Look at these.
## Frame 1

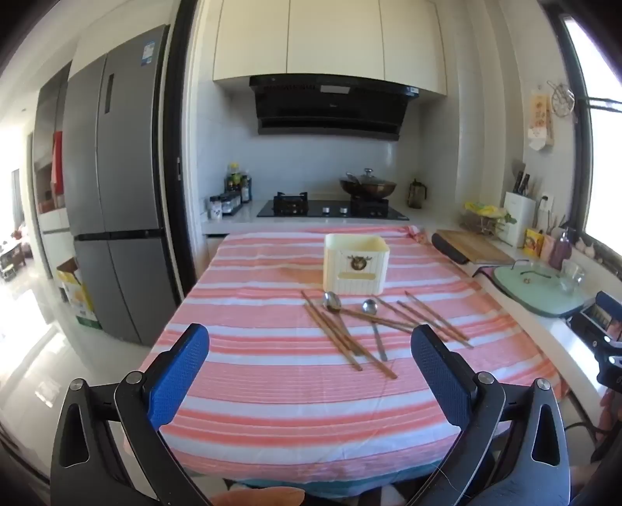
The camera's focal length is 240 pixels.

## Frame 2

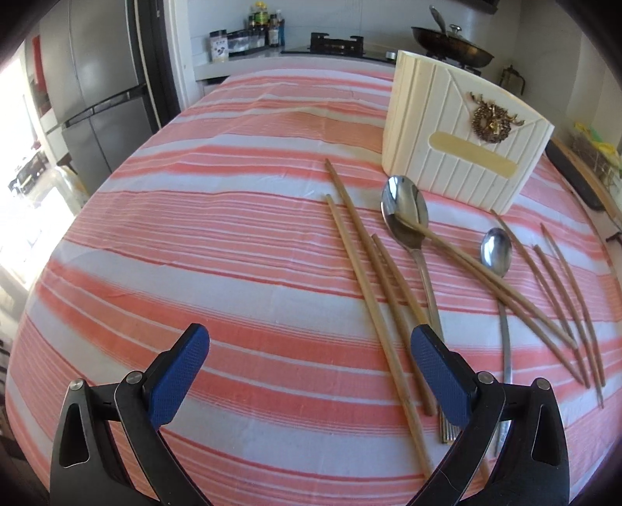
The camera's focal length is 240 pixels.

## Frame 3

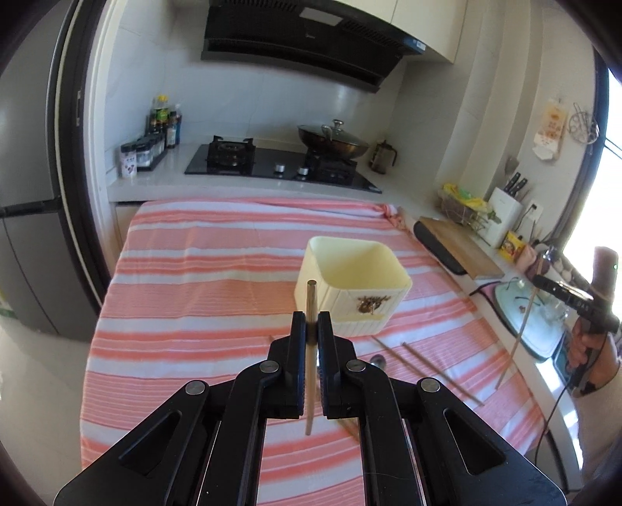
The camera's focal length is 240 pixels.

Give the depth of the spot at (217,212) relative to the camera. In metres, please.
0.626m.
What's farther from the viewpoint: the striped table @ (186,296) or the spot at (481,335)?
The spot at (481,335).
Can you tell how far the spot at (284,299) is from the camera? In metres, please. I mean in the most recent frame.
0.451m.
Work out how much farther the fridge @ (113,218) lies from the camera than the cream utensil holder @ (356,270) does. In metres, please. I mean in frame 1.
0.347m.
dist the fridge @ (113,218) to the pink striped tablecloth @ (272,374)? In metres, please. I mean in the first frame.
1.180m.
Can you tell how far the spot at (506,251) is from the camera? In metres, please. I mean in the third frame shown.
0.824m.
